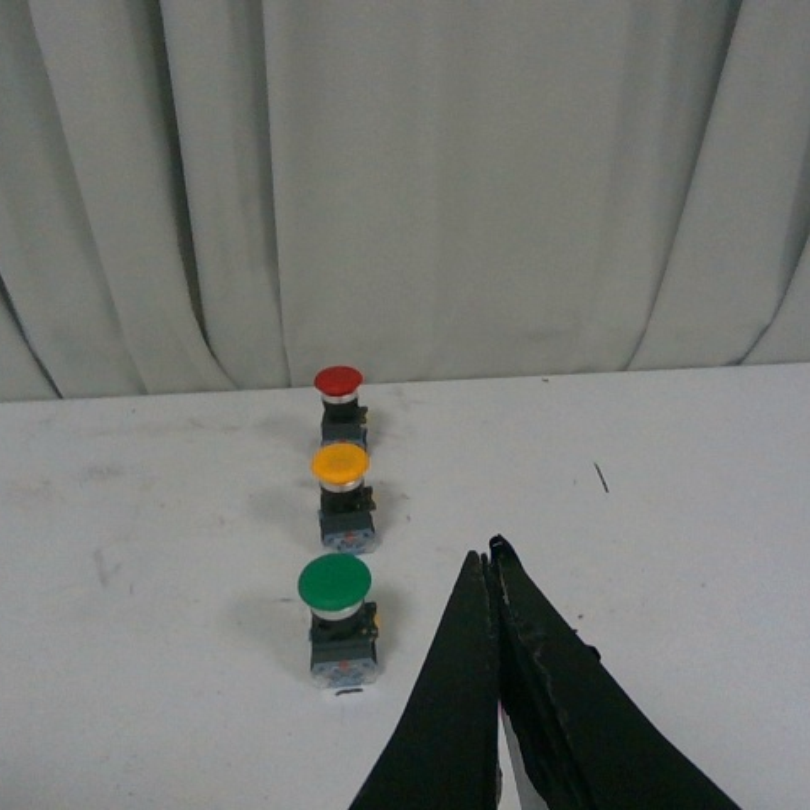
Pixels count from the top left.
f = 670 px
Suppose a depth sensor read the green button at <333, 583> as exactly as far away as the round cap at <336, 380>, and the reading for the round cap at <336, 380> was accurate. Was the reading for the green button at <333, 583> too low or too high?
Answer:
too high
If the picture were flipped upside down, would the green button at <333, 583> be above the round cap at <336, 380>?
Answer:
yes
